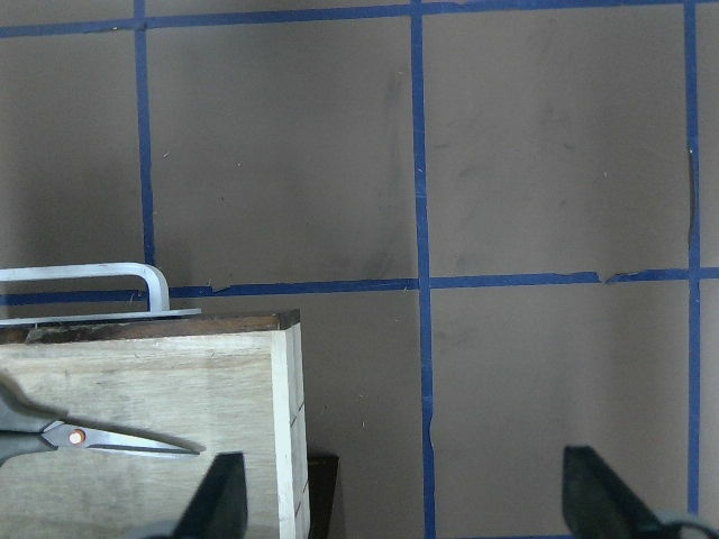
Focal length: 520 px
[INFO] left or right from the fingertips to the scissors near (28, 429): left
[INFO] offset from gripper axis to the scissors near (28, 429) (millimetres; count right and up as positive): (-233, -65)
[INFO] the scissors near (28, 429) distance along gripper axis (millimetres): 174
